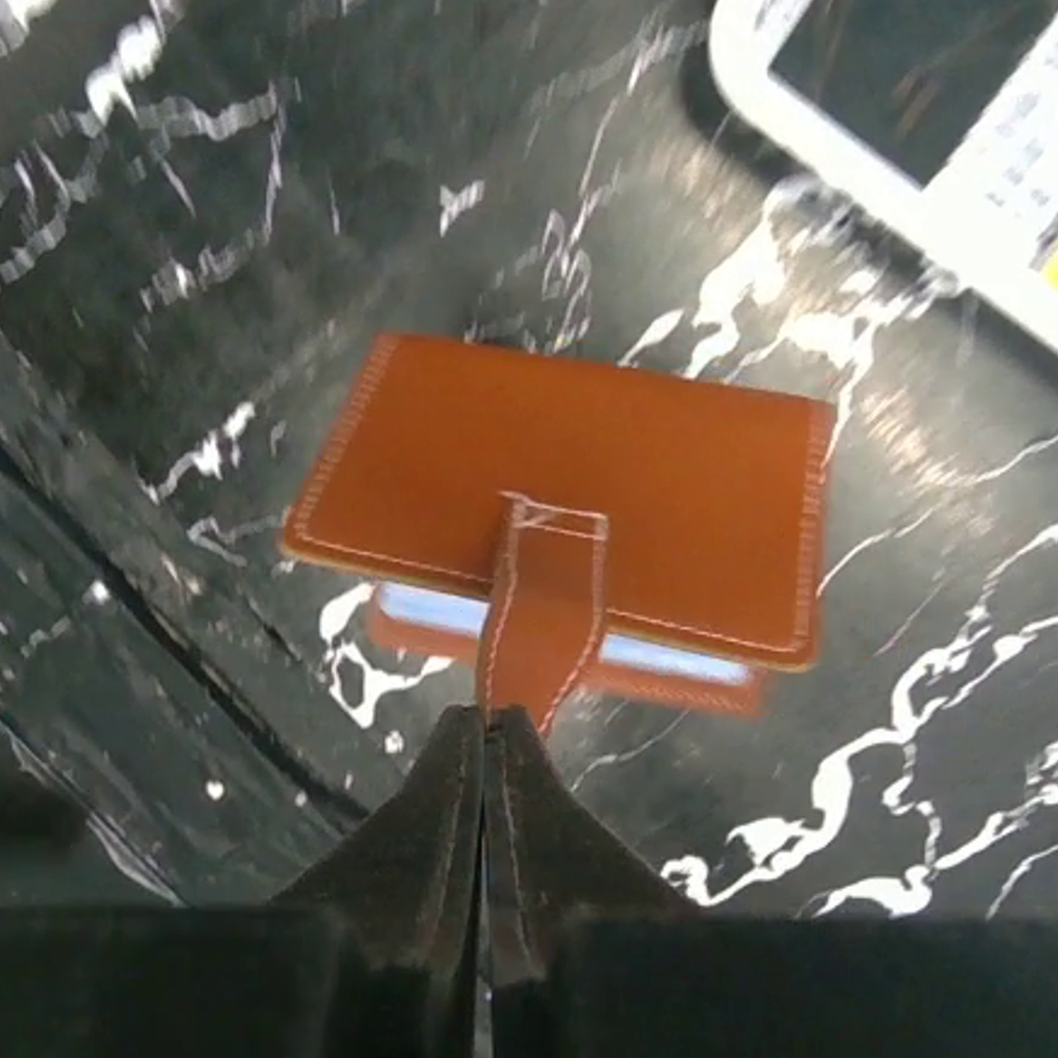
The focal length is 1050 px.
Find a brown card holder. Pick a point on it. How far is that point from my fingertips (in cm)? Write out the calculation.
Where the fingertips would meet: at (484, 721), depth: about 14.9 cm
Brown card holder: at (577, 502), depth: about 21.2 cm
Forward = object depth - fingertip depth = 21.2 - 14.9 = 6.3 cm
Right of the fingertips: about 1.8 cm
Down from the fingertips: about -3.6 cm
Total distance = sqrt(forward^2 + right^2 + down^2) = sqrt(6.3^2 + 1.8^2 + (-3.6)^2) = 7.5 cm
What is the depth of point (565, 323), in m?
0.310
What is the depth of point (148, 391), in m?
0.325
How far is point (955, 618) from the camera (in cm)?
32.5
